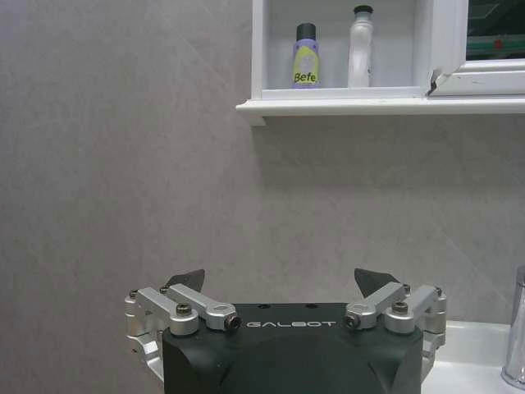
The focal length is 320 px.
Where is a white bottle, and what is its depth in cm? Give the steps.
Position in the image: (362, 30)
Edges: (349, 46), (370, 47)
Span in pixels = sqrt((370 - 349)^2 + (47 - 46)^2) = 21 px
Real span: about 3.5 cm
Distance from the camera = focal length * real span / span in pixels = 320 * 3.5 / 21 = 53.3 cm
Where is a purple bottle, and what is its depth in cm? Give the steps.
Position in the image: (307, 47)
Edges: (294, 55), (318, 55)
Span in pixels = 318 - 294 = 24 px
Real span: about 4.2 cm
Distance from the camera = focal length * real span / span in pixels = 320 * 4.2 / 24 = 56.0 cm
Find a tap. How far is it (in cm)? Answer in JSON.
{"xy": [513, 373], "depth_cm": 52.1}
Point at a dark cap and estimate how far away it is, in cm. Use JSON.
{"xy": [305, 29], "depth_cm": 55.0}
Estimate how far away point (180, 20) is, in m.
0.644
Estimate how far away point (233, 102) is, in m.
0.638
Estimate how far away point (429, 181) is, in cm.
59.1
